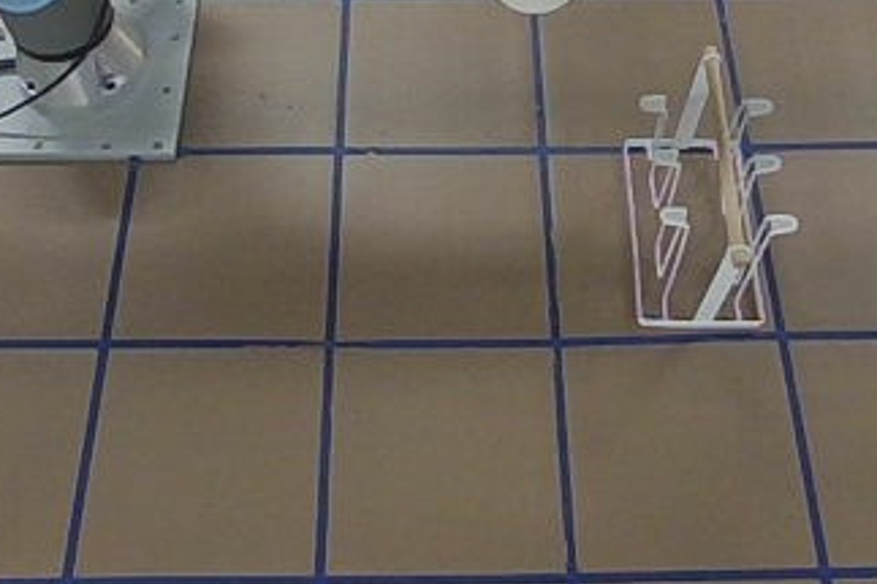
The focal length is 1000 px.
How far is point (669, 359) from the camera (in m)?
1.05
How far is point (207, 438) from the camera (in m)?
1.01
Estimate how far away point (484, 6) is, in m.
1.29
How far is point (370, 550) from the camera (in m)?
0.96
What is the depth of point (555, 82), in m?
1.23
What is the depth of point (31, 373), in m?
1.05
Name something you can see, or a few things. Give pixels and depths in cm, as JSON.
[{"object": "white wire cup rack", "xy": [699, 240], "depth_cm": 111.7}]
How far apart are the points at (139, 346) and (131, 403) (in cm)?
6.3
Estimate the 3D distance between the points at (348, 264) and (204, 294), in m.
0.16
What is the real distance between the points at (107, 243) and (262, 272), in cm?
18.0
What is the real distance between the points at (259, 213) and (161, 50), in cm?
25.8
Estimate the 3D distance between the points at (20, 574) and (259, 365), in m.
0.29
